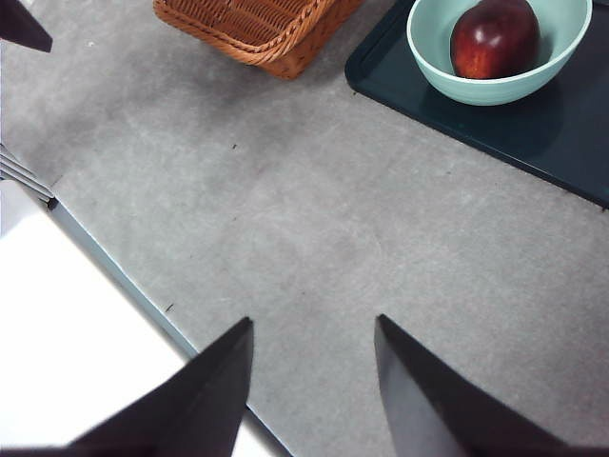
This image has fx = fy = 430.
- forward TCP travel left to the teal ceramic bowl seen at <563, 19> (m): 0.24
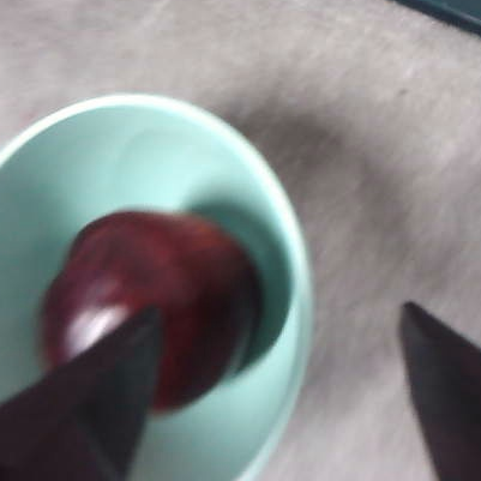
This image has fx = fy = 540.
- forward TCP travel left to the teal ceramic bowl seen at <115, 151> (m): 0.07
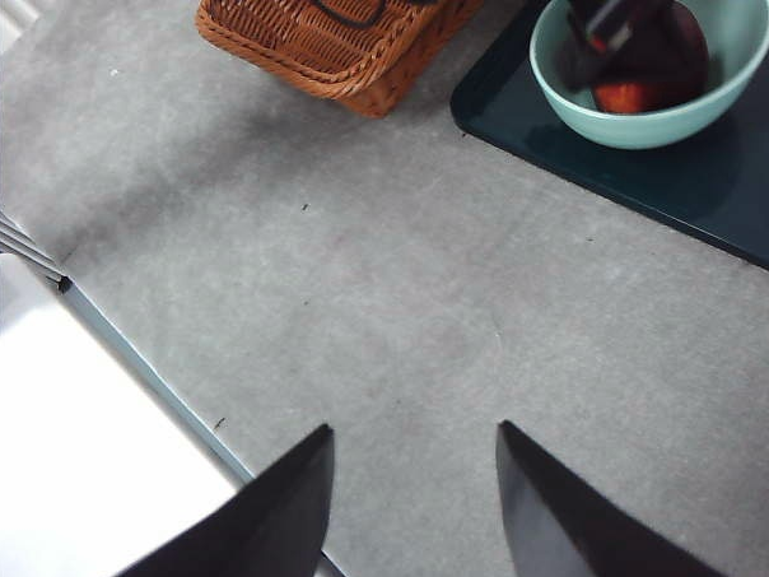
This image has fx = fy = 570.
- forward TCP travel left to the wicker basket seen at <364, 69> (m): 0.28
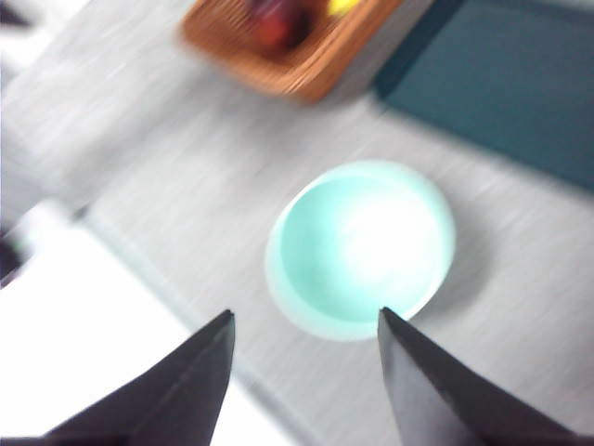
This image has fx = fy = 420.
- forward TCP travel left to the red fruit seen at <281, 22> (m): 0.35
